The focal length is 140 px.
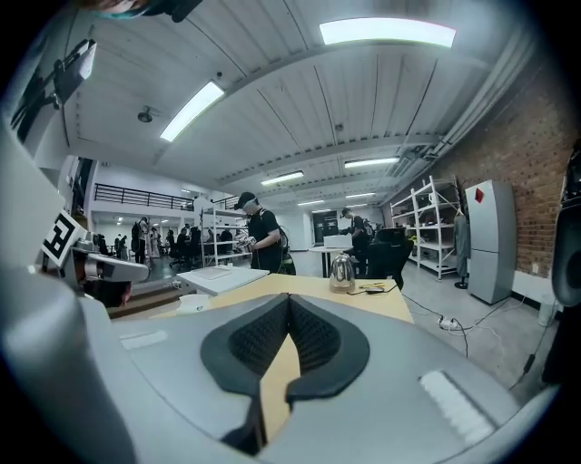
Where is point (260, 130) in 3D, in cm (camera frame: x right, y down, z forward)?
(-52.7, -161.1, 199.8)

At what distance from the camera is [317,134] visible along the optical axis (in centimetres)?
218.9

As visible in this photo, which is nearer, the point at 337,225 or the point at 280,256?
the point at 280,256

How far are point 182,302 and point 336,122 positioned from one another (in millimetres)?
2767

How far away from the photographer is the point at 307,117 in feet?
5.82

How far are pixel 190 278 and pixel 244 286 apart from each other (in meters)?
0.59

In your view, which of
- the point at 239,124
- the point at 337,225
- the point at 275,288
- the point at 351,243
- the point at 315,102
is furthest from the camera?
the point at 337,225

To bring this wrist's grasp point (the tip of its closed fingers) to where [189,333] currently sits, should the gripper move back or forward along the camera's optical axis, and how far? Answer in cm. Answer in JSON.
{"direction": "back", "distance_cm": 6.3}

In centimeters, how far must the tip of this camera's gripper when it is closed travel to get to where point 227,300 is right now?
78.0

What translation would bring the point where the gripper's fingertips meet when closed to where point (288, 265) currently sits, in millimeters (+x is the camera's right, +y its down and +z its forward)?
(-34, 441, 1573)

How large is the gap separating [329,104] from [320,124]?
42.2cm

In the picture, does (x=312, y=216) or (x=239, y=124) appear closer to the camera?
(x=239, y=124)

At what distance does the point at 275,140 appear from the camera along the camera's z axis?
2285mm

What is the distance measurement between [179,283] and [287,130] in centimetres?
370.3

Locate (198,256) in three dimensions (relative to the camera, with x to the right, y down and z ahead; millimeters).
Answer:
(-2865, 933, 3696)

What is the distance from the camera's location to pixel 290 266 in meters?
1.70

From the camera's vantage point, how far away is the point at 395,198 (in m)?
4.29

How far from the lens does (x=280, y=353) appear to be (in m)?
0.32

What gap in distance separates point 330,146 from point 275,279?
271.1cm

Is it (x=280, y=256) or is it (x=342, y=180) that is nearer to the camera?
(x=280, y=256)

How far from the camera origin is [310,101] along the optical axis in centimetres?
146.4

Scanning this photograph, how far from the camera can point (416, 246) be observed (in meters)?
3.15

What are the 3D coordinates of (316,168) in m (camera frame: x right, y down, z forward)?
(0.673, -1.592, 3.517)

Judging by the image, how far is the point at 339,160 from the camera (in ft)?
10.34

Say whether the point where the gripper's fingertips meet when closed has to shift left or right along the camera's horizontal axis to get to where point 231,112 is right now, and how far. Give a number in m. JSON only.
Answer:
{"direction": "left", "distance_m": 0.836}

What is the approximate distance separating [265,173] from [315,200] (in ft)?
8.14

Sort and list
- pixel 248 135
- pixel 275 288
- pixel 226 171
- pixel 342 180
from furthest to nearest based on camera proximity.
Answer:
pixel 342 180 → pixel 226 171 → pixel 248 135 → pixel 275 288
